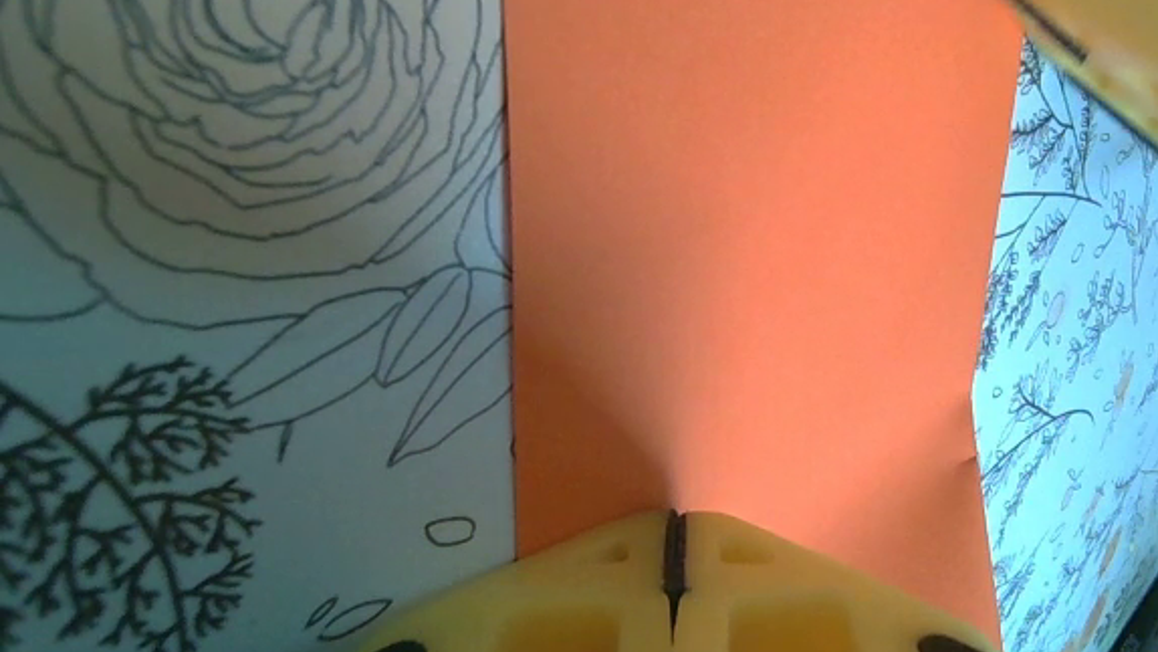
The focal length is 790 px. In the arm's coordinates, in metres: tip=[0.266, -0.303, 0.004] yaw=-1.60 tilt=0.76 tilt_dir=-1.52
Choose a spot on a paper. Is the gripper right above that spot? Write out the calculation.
Paper: at (257, 313)
Going straight down, the gripper lands at: (661, 546)
Gap right in the picture: about -0.037 m
Gap up in the picture: about 0.045 m
Picture right, in the arm's axes = (cos(yaw), sin(yaw)) = (cos(-1.60), sin(-1.60)) = (-0.029, -1.000)
Picture up, in the arm's axes = (-sin(yaw), cos(yaw)) = (1.000, -0.029)
Move = gap right * picture right + gap up * picture up = -0.037 * (-0.029, -1.000) + 0.045 * (1.000, -0.029) = (0.046, 0.036) m
New position = tip + move = (0.266, -0.303) + (0.046, 0.036) = (0.312, -0.267) m
Length of the move = sqrt(0.046^2 + 0.036^2) = 0.058 m
Lined up (within 0.02 m)? 0.058 >= 0.02, so no
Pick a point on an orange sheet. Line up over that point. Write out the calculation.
Orange sheet: at (763, 45)
Going straight down, the gripper lands at: (661, 546)
Gap right in the picture: about 0.016 m
Gap up in the picture: about 0.058 m
Picture right, in the arm's axes = (cos(yaw), sin(yaw)) = (cos(-1.60), sin(-1.60)) = (-0.029, -1.000)
Picture up, in the arm's axes = (-sin(yaw), cos(yaw)) = (1.000, -0.029)
Move = gap right * picture right + gap up * picture up = 0.016 * (-0.029, -1.000) + 0.058 * (1.000, -0.029) = (0.058, -0.018) m
New position = tip + move = (0.266, -0.303) + (0.058, -0.018) = (0.324, -0.321) m
Length of the move = sqrt(0.058^2 + (-0.018)^2) = 0.061 m
Already lined up (within 0.02 m)? 0.061 >= 0.02, so no
